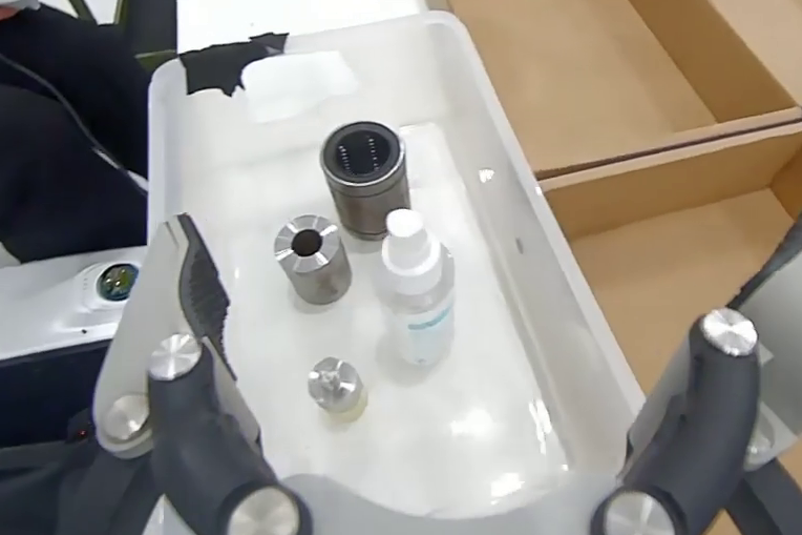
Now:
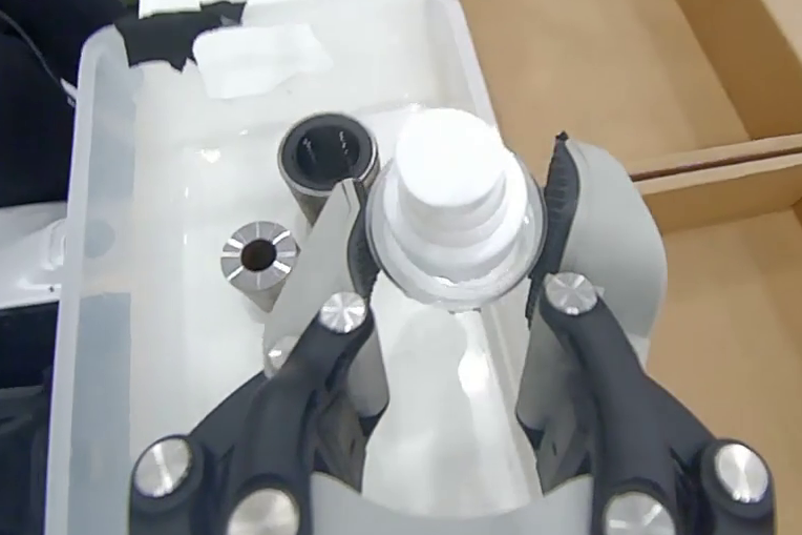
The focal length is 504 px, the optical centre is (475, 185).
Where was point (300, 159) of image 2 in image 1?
[338, 160]
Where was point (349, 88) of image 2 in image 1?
[372, 106]
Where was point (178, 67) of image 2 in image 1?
[229, 94]
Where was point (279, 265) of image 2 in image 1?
[320, 256]
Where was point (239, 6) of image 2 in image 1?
[282, 37]
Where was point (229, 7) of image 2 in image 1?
[274, 38]
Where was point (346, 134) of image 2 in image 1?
[376, 138]
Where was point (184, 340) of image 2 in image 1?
[235, 333]
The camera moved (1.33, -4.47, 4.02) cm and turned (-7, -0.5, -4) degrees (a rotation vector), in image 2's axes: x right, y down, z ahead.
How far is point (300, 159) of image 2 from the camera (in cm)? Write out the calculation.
Match in image 1: (338, 160)
Lens distortion: small
Corrected for the turn = (338, 160) rotated by (7, 0.5, 4) degrees = (345, 88)
Shift in y = 88 - 159 = -71 px
Pixels from centre = 88 - 185 = -97 px
Depth = (focal length × move down - pixels from centre × move ahead) / shift = (504 × (-4.47) - (-97) × 4.02) / (-71) = (-2252.88 - (-389.94)) / (-71) = -1862.94 / (-71) = 26.2 cm
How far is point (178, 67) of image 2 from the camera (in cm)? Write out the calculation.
Match in image 1: (229, 94)
Lens distortion: small
Corrected for the turn = (229, 94) rotated by (7, 0.5, 4) degrees = (236, 12)
Shift in x = 236 - 178 = 58 px
Pixels from centre = 236 - 475 = -239 px
Depth = (focal length × move right - pixels from centre × move ahead) / shift = (504 × 1.33 - (-239) × 4.02) / 58 = (670.32 - (-960.78)) / 58 = 1631.1 / 58 = 28.1 cm
